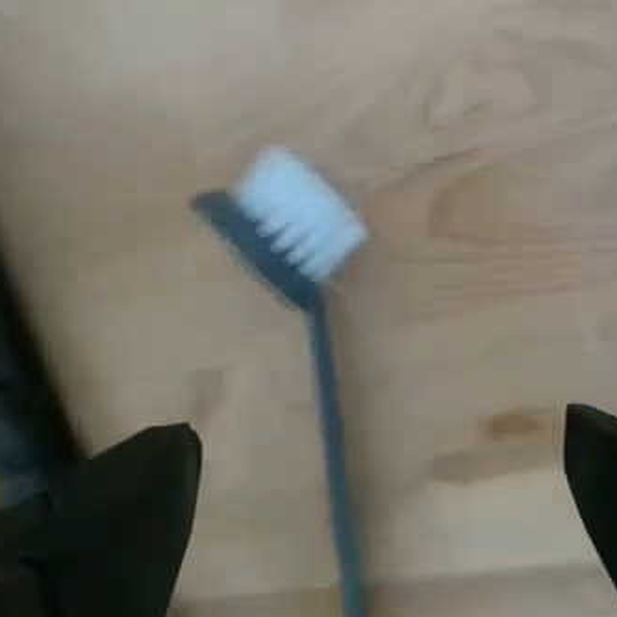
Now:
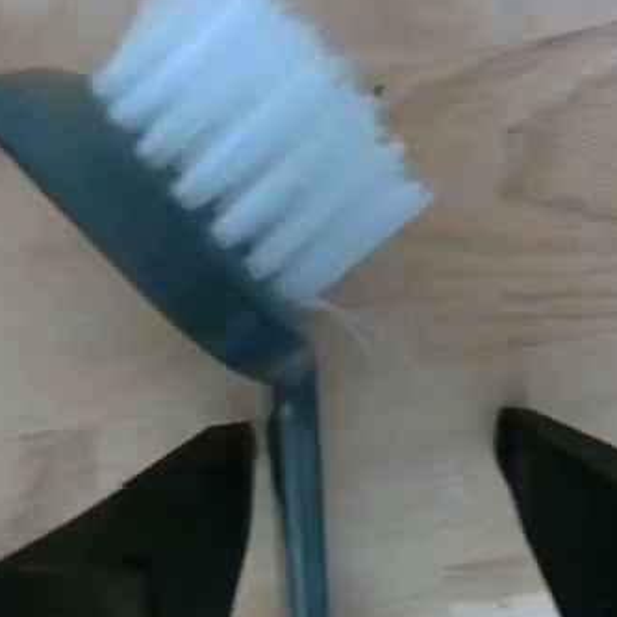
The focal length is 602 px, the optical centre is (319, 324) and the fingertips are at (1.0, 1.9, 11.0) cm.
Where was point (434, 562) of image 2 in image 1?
[420, 454]
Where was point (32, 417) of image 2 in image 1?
[195, 359]
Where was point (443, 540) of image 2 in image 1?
[424, 439]
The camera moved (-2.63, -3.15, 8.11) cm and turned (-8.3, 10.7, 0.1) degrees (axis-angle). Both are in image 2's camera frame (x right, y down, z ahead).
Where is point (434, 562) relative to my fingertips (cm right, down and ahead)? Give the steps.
Match in image 1: (420, 454)
Lens distortion: small
Corrected for the turn = (420, 454) rotated by (8.3, -10.7, -0.1) degrees = (306, 363)
Disparity in y = 363 - 562 = -199 px
Pixels from centre = 363 - 324 = 39 px
Depth = (focal length * move down - pixels from centre * move ahead) / disparity = (602 * (-3.15) - 39 * 8.11) / (-199) = (-1896.3 - 316.29) / (-199) = -2212.59 / (-199) = 11.1 cm
Right of the camera = (x - centre x) * depth / focal length = (434 - 319) * 11.1 / 602 = 2.1 cm
Down from the camera = (y - centre y) * depth / focal length = (562 - 324) * 11.1 / 602 = 4.4 cm
From the fingertips = (right, down, depth) - fingertips = (2.1, 4.4, 11.1) - (1.0, 1.9, 11.0) = (1.1, 2.5, 0.1) cm
Would the fingertips close on that exact spot? no
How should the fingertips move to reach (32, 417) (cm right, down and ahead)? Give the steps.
Match in image 1: (195, 359)
Lens distortion: small
Corrected for the turn = (195, 359) rotated by (8.3, -10.7, -0.1) degrees = (71, 271)
Disparity in y = 271 - 417 = -146 px
Pixels from centre = 271 - 324 = -53 px
Depth = (focal length * move down - pixels from centre * move ahead) / disparity = (602 * (-3.15) - (-53) * 8.11) / (-146) = (-1896.3 - (-429.83)) / (-146) = -1466.47 / (-146) = 10.0 cm
Right of the camera = (x - centre x) * depth / focal length = (32 - 319) * 10.0 / 602 = -4.8 cm
Down from the camera = (y - centre y) * depth / focal length = (417 - 324) * 10.0 / 602 = 1.5 cm
From the fingertips = (right, down, depth) - fingertips = (-4.8, 1.5, 10.0) - (1.0, 1.9, 11.0) = (-5.8, -0.4, -1.0) cm
Would the fingertips close on that exact spot? no
